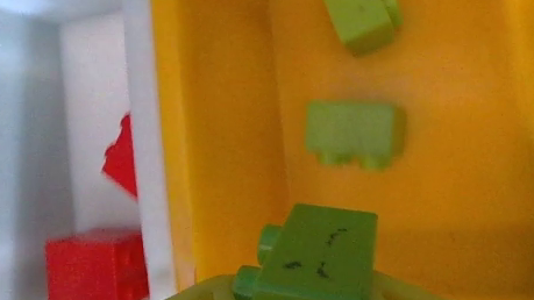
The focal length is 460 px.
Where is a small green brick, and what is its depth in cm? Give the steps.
Location: (344, 131)
Edge pixels: (353, 157), (357, 102)
Size in pixels = √((357 − 353)² + (157 − 102)²) = 55 px
Physical size ≈ 2.0 cm
Distance from the camera = focal length × physical size / size in pixels = 460 × 2.0 / 55 = 16.7 cm
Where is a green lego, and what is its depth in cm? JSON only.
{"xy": [306, 298], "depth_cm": 7.1}
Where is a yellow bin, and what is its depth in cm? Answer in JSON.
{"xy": [513, 205], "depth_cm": 17.3}
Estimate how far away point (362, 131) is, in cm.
15.9
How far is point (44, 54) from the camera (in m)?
0.233
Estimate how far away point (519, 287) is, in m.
0.172
